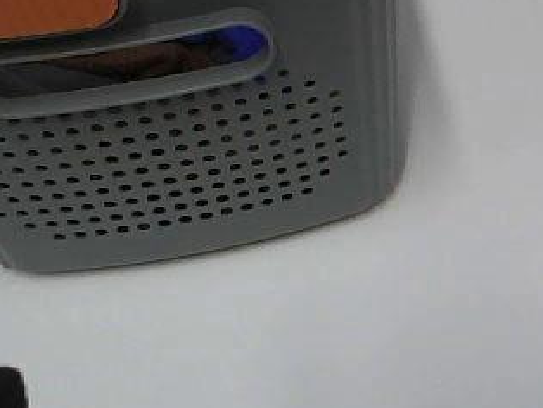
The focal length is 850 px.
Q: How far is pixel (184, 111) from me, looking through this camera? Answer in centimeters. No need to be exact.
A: Looks like 37 cm.
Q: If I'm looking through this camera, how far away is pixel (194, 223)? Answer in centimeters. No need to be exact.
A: Close to 43 cm.
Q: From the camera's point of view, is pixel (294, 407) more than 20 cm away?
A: yes
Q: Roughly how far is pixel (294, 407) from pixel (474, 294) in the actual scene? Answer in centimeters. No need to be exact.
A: My estimate is 10 cm.
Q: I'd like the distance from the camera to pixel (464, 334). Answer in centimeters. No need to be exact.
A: Maybe 40 cm.
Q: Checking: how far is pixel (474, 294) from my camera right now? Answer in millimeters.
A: It's 418 mm away.
